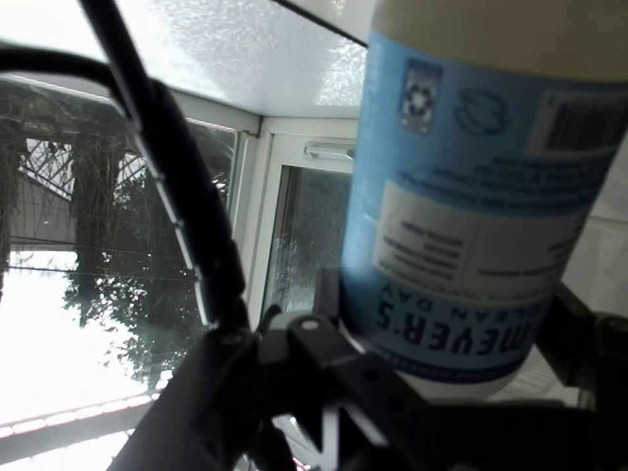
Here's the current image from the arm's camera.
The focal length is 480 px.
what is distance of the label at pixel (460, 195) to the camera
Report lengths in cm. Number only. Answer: 9.9
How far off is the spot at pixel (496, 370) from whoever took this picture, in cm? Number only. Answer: 12.3
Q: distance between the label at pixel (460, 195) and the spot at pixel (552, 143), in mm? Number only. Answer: 20
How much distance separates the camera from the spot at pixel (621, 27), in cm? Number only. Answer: 8.1
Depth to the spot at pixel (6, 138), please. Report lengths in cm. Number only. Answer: 45.0
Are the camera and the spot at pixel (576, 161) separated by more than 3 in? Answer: yes
